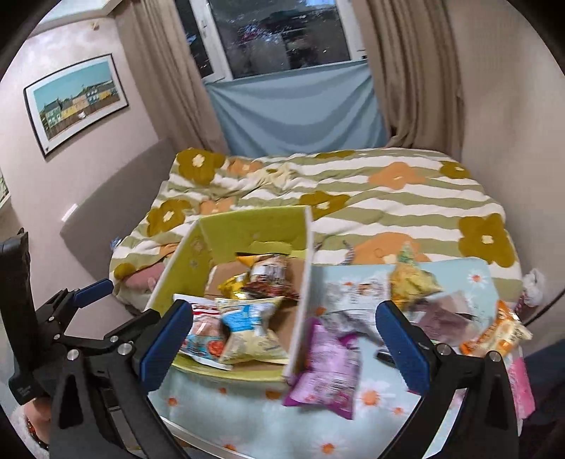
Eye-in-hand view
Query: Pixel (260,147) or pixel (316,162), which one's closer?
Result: pixel (316,162)
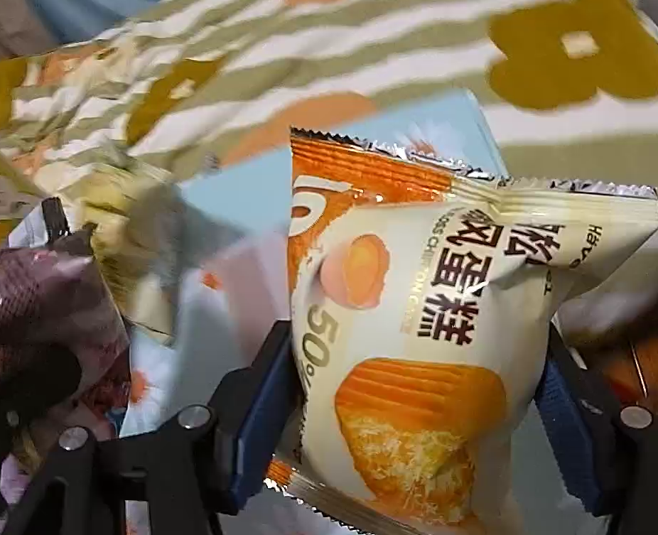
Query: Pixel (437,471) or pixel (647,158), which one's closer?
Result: pixel (437,471)
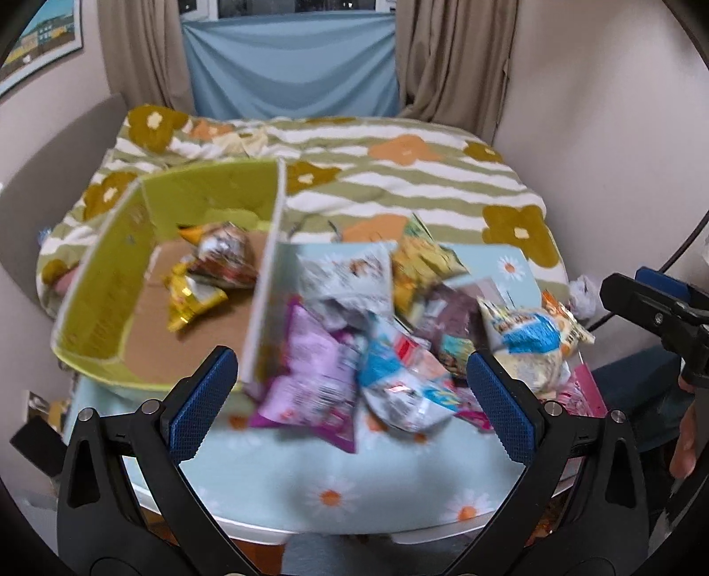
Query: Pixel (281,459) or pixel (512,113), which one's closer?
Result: pixel (281,459)
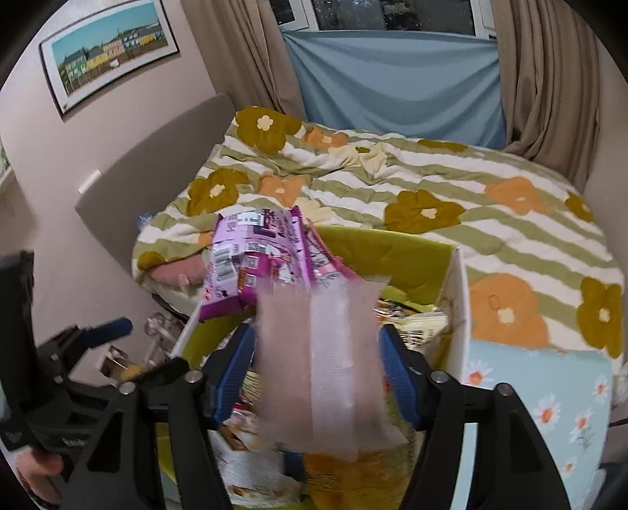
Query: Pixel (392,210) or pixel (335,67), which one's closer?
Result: pixel (392,210)
